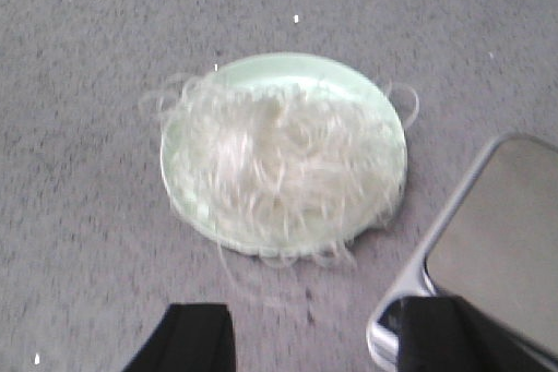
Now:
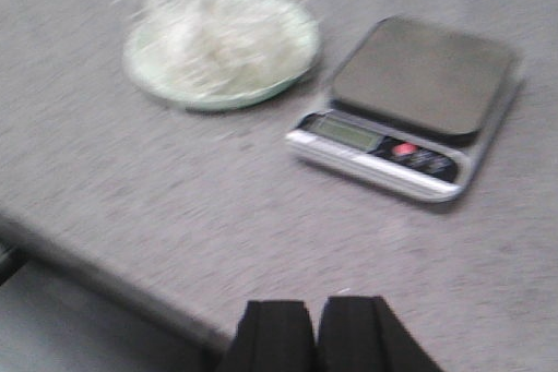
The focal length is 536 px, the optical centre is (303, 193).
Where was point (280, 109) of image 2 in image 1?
[356, 255]
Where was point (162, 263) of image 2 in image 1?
out of view
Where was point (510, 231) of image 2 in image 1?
out of view
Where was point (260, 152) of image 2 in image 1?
[332, 335]
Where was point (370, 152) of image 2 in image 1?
out of view
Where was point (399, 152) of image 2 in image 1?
out of view
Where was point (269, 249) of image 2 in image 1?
out of view
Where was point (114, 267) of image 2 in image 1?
out of view
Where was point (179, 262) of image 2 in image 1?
out of view
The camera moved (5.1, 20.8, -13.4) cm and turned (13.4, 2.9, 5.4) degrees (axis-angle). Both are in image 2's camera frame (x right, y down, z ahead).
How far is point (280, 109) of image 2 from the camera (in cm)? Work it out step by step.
Same point in image 1: (356, 255)
Lens distortion: small
Without the rotation = (356, 255) rotated by (-13.4, -2.9, -5.4) degrees = (343, 383)
Shift in y = 383 - 109 = 274 px
Pixels from centre = 383 - 193 = 190 px
Depth = (focal length × move down - pixels from centre × move ahead) / shift = (536 × 20.8 - 190 × (-13.4)) / 274 = (11148.8 - (-2546)) / 274 = 13694.8 / 274 = 50.0 cm
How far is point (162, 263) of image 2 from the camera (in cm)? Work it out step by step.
Same point in image 1: out of view, so can't triangulate
Depth ≈ 38.2 cm
